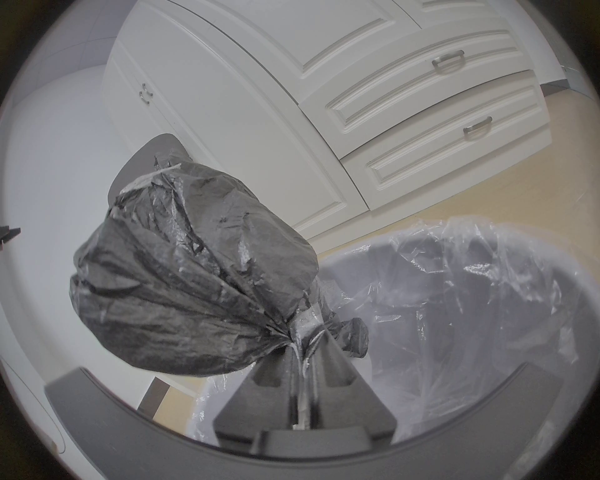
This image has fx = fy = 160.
Depth check: which is nearer the camera, the surface at (281,94) or the surface at (317,225)? surface at (281,94)
Is the surface at (414,132) nearer the camera than the surface at (320,202) is? Answer yes or no. yes
Farther one, the surface at (405,222) or the surface at (332,135)? surface at (405,222)
Between the surface at (320,202) and the surface at (414,132), how far is it, in centimetres? Round it. Number only. 34
depth from camera for the surface at (249,101)
(in centimetres) Round it. Number only. 37
